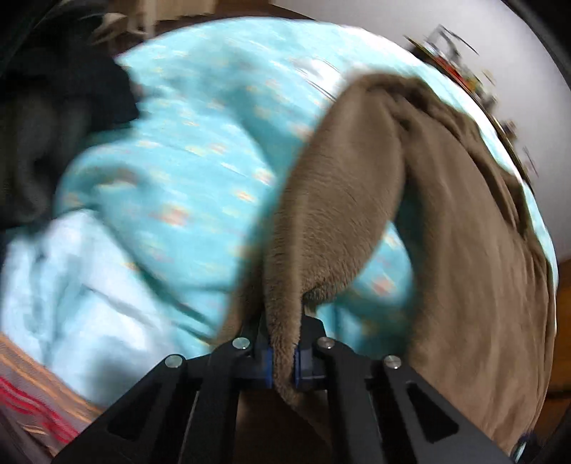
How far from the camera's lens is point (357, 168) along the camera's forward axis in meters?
0.126

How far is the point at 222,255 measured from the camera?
0.402 ft

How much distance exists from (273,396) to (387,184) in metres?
0.134

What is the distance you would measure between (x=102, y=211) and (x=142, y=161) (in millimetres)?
47

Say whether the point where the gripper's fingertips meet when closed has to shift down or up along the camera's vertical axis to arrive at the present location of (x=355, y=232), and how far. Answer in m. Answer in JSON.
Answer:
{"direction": "up", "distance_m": 0.040}

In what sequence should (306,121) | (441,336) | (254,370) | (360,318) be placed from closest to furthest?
(254,370), (441,336), (360,318), (306,121)

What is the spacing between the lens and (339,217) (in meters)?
0.111

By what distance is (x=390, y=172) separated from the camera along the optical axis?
0.430ft

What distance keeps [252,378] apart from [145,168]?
5.31 inches

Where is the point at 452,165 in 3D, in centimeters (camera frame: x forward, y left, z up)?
(15.6, -16.7, 7.6)

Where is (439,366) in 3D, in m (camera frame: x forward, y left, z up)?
(0.085, -0.089, -0.070)

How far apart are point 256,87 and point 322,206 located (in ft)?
0.517

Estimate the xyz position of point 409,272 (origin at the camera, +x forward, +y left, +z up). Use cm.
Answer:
(11.8, -7.9, -1.8)

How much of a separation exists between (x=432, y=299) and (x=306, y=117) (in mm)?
170

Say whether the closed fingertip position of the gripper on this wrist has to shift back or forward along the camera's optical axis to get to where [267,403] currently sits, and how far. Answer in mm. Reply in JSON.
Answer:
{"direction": "back", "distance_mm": 53}

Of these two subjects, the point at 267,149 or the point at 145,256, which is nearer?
the point at 145,256

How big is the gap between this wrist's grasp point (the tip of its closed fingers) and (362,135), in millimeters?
131

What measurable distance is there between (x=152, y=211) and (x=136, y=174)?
0.102 ft

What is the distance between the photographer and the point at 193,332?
0.383ft

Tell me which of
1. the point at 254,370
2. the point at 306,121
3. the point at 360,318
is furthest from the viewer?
the point at 306,121

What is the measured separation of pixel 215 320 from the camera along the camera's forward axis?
0.374ft

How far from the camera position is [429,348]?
0.088 metres

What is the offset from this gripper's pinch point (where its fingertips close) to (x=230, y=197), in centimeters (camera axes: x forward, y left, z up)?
(1.0, 3.3, 6.5)

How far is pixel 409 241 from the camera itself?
0.127 m

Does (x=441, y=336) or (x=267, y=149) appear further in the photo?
(x=267, y=149)

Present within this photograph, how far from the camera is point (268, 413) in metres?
0.077

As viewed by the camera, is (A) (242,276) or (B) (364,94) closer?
(A) (242,276)
